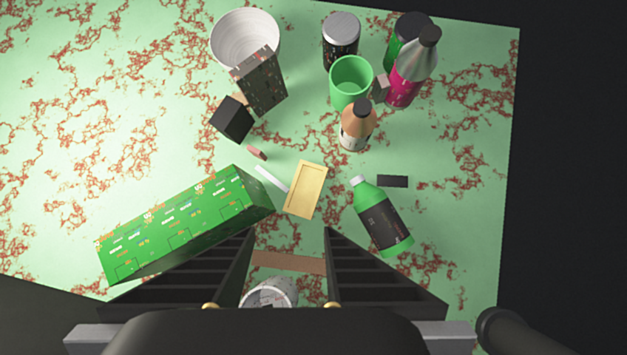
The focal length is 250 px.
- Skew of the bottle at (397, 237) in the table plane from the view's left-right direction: 61 degrees
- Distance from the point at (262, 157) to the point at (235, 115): 10 cm
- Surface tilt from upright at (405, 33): 90 degrees
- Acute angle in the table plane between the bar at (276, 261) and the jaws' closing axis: 7 degrees
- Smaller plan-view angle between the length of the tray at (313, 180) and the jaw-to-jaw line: 71 degrees
